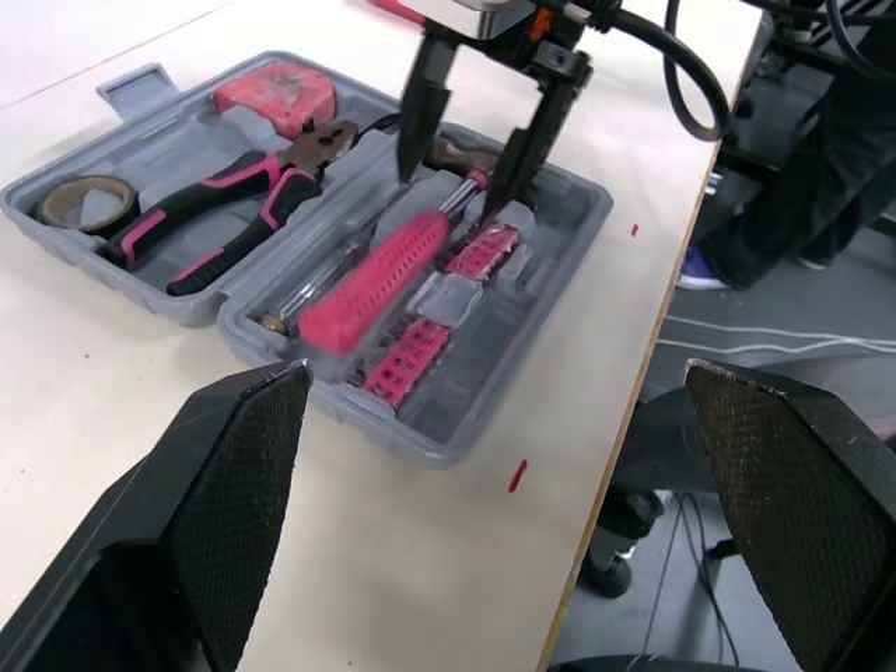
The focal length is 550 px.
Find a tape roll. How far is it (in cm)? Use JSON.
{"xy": [76, 206], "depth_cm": 25.4}
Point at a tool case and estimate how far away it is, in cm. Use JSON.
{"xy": [172, 140], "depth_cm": 29.8}
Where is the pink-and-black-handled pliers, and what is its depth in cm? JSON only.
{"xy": [287, 174], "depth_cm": 28.4}
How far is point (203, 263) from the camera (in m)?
0.239
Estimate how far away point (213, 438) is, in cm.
6.7
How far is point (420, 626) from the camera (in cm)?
18.1
